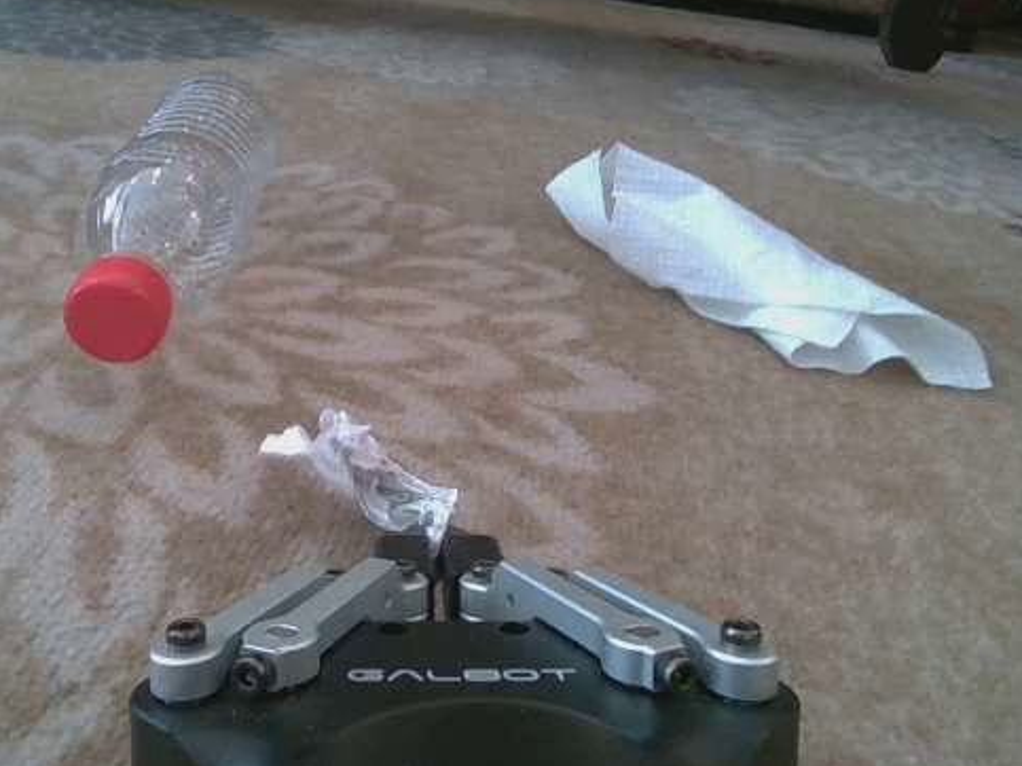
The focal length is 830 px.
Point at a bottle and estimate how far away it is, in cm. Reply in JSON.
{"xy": [163, 227], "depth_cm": 29.6}
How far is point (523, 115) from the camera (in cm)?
70.6
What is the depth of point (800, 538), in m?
0.252
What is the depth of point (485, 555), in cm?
18.5
